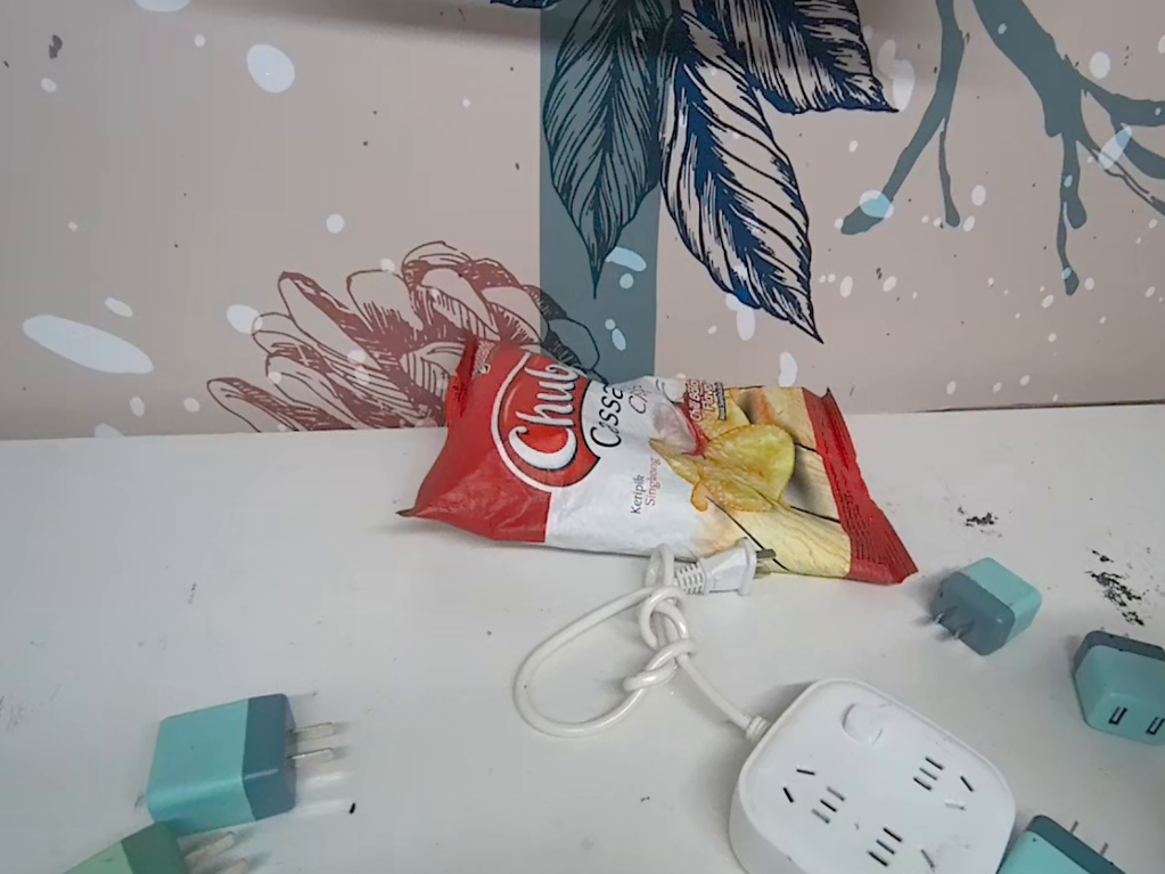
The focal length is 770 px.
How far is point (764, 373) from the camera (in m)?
0.628
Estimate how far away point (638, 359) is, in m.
0.591
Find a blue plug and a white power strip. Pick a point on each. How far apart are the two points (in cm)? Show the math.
Blue plug: at (985, 606), depth ≈ 41.7 cm
White power strip: at (871, 810), depth ≈ 30.2 cm
Gap in the image plane ≈ 10.9 cm
Depth gap = 41.7 - 30.2 = 11.5 cm
Straight-line distance = √(gap in the image plane² + depth gap²) = √(10.9² + 11.5²) = 15.8 cm
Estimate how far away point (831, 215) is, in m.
0.577
